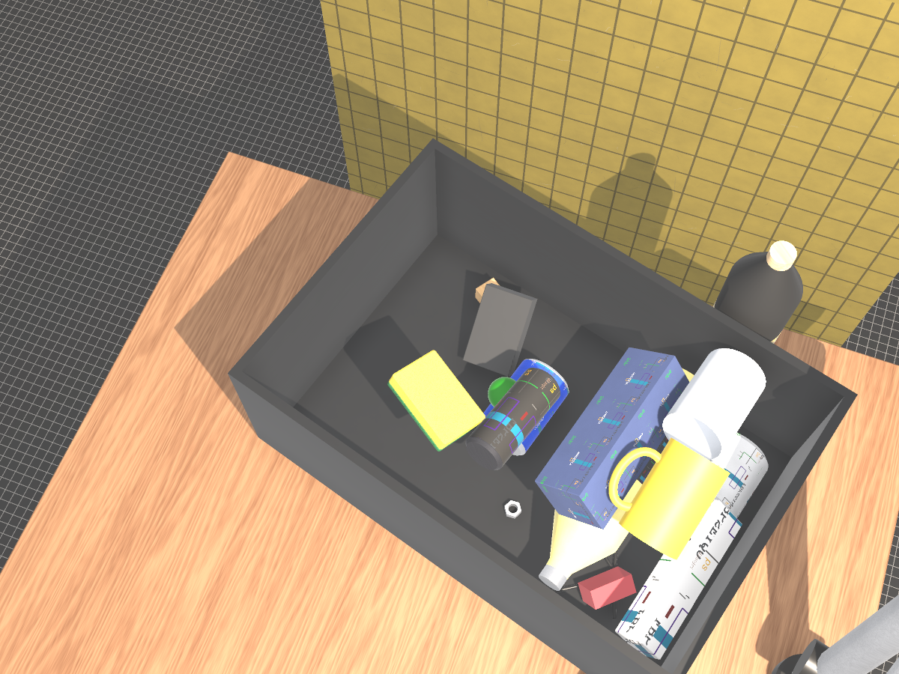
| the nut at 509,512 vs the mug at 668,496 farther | nut |
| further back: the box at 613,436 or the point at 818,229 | point at 818,229 |
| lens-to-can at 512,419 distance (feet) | 4.3 |
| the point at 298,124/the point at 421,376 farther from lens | point at 298,124 |
